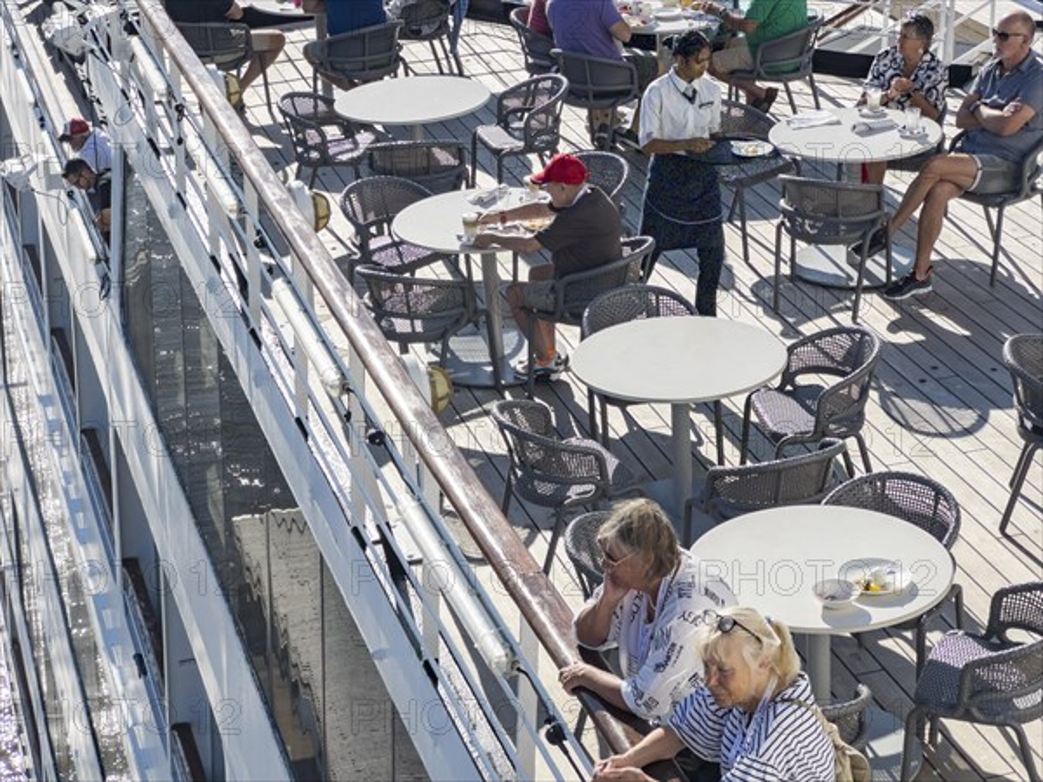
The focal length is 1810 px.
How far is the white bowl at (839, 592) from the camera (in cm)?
571.1
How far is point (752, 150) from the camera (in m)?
9.72
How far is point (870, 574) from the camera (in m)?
5.80
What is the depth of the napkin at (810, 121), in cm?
1000.4
